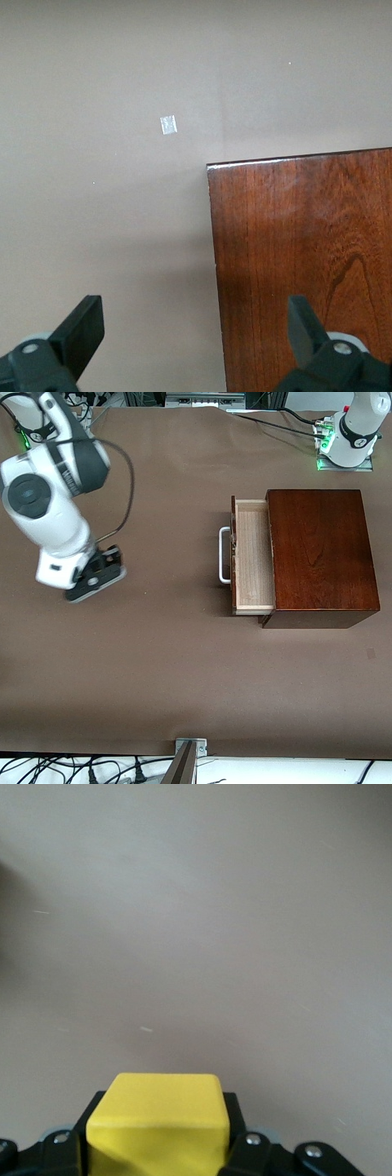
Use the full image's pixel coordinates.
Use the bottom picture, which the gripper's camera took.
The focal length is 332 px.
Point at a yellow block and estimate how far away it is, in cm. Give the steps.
Location: (155, 1130)
Endpoints: (85, 1133), (229, 1133)
Apparent size = 229 − 85 = 144 px
Real size ≈ 5.0 cm
Distance = focal length × real size / apparent size = 332 × 5.0 / 144 = 11.5 cm
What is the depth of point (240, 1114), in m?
0.136
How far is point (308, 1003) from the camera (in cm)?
39.1
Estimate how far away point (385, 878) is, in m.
0.375
